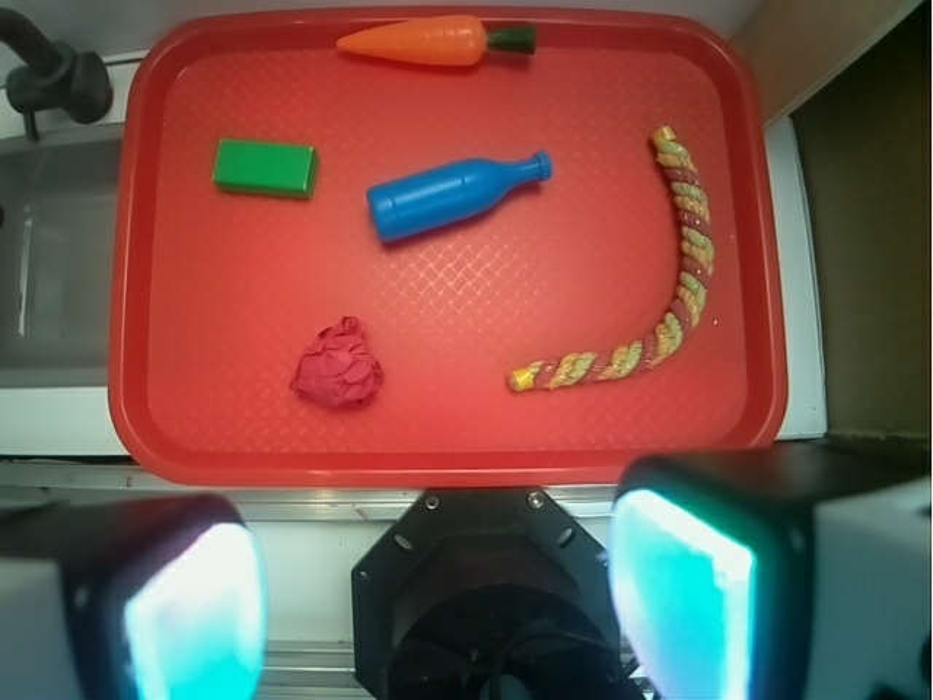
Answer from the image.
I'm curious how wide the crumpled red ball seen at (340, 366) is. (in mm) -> ~47 mm
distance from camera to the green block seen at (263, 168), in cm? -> ~28.3 cm
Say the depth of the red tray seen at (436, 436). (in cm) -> ~28.4 cm
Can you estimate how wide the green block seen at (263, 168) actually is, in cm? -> ~3.0 cm
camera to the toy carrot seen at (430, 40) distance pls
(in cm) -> ~28.6 cm
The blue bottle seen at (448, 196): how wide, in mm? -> ~31 mm
